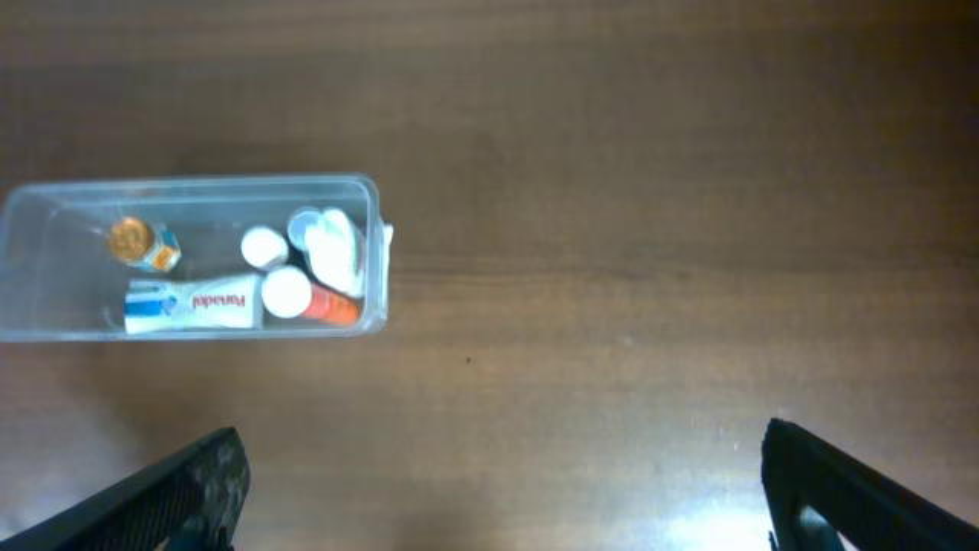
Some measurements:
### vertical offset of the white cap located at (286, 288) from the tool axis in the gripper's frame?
8.6 cm down

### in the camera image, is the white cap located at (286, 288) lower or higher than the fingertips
higher

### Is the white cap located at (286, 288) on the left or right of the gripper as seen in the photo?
left

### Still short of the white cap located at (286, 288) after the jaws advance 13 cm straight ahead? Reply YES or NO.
YES

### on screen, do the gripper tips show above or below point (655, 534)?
above

